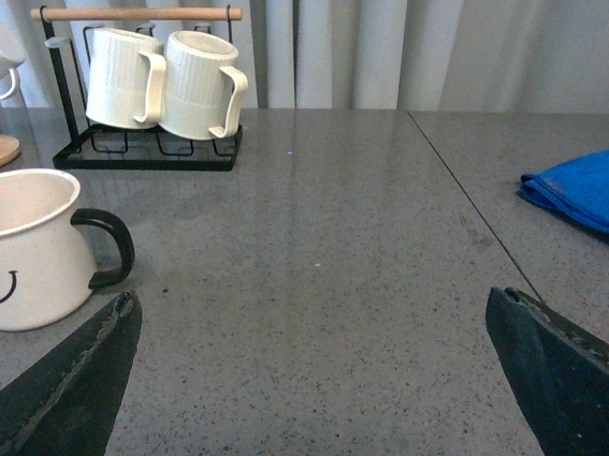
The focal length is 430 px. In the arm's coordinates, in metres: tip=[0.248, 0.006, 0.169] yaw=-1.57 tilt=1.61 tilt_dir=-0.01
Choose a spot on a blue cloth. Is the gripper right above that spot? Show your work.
Blue cloth: pixel (571, 191)
Going straight down, the gripper lands: below the picture
Gap right in the picture ≈ 0.282 m
Gap up in the picture ≈ 0.286 m
Picture right, in the arm's axes = (cos(yaw), sin(yaw)) = (cos(-1.57), sin(-1.57)) = (0.001, -1.000)
Picture up, in the arm's axes = (-sin(yaw), cos(yaw)) = (1.000, 0.001)
Move = gap right * picture right + gap up * picture up = 0.282 * (0.001, -1.000) + 0.286 * (1.000, 0.001) = (0.286, -0.282) m
New position = tip + move = (0.248, 0.006) + (0.286, -0.282) = (0.534, -0.276) m
Distance to move = sqrt(0.286^2 + (-0.282)^2) = 0.402 m
Lined up (within 0.02 m)? 0.402 >= 0.02, so no
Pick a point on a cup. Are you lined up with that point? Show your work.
Cup: pixel (11, 247)
Going straight down, the gripper lands: below the picture
Gap right in the picture ≈ -0.158 m
Gap up in the picture ≈ 0.129 m
Picture right, in the arm's axes = (cos(yaw), sin(yaw)) = (cos(-1.57), sin(-1.57)) = (0.001, -1.000)
Picture up, in the arm's axes = (-sin(yaw), cos(yaw)) = (1.000, 0.001)
Move = gap right * picture right + gap up * picture up = -0.158 * (0.001, -1.000) + 0.129 * (1.000, 0.001) = (0.129, 0.158) m
New position = tip + move = (0.248, 0.006) + (0.129, 0.158) = (0.377, 0.164) m
Distance to move = sqrt(0.129^2 + 0.158^2) = 0.204 m
Lined up (within 0.02 m)? 0.204 >= 0.02, so no
